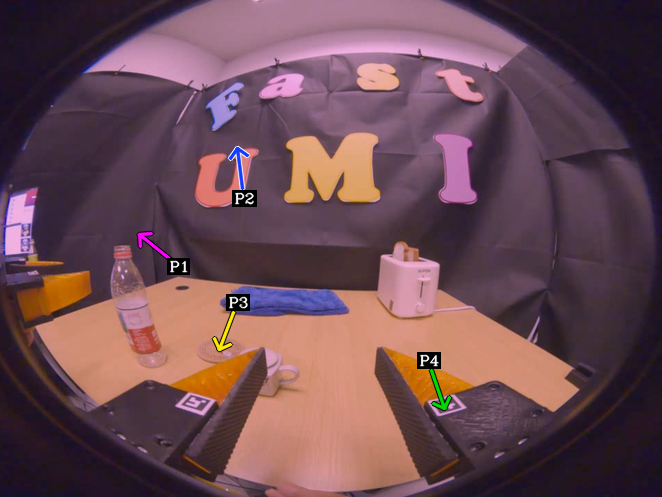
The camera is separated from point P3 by 347 mm.
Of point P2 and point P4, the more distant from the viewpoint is point P2.
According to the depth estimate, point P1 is 701 mm from the camera.
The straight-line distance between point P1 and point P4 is 1068 mm.
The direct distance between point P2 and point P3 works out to 864 mm.
